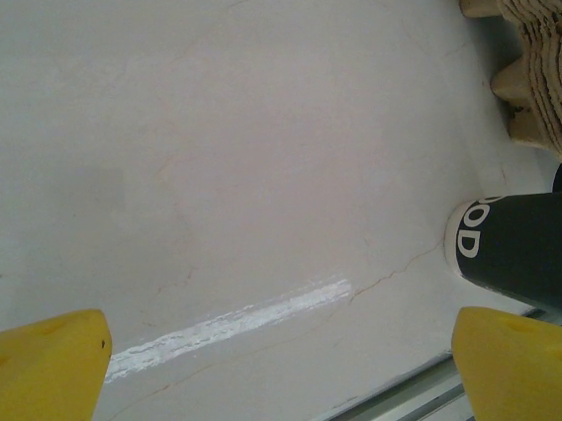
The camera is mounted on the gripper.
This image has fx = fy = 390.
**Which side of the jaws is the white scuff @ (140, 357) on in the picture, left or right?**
left

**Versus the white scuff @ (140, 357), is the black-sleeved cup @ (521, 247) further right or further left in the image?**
right

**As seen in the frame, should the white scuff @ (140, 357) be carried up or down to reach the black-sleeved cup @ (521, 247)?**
up

